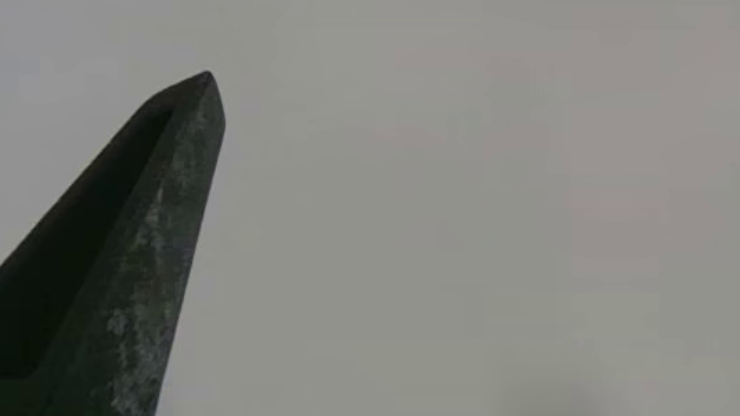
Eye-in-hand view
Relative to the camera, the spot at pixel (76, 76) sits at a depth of 35.9 cm.
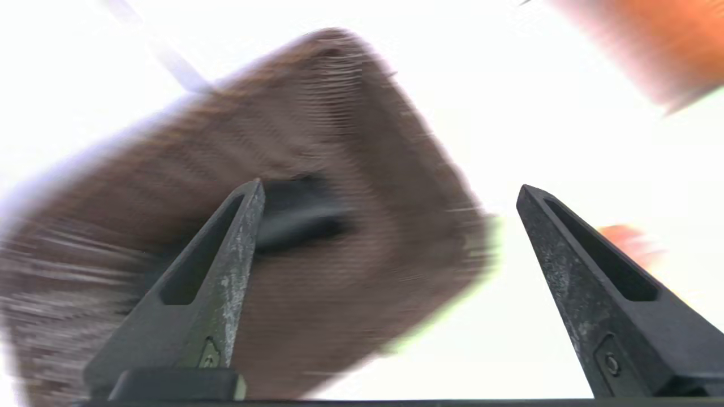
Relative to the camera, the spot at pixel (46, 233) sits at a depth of 25.2 cm.
